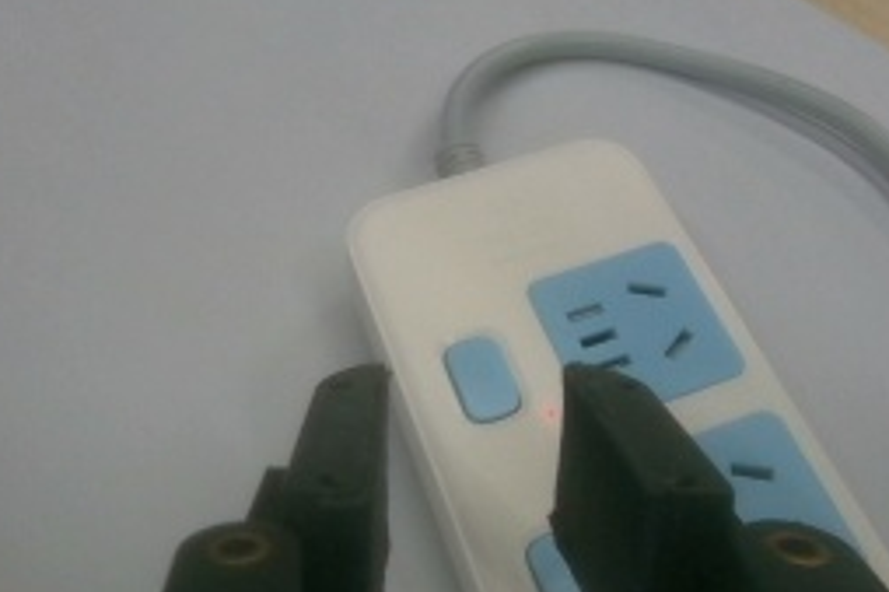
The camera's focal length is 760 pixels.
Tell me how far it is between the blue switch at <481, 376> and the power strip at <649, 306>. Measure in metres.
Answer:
Estimated: 0.038 m.
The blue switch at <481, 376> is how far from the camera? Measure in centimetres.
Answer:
Roughly 15.1 cm.
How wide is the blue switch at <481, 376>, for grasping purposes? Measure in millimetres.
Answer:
About 12 mm.
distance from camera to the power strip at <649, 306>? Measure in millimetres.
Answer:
About 156 mm from the camera.
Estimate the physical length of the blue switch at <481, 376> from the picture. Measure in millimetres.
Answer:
Probably 18 mm.
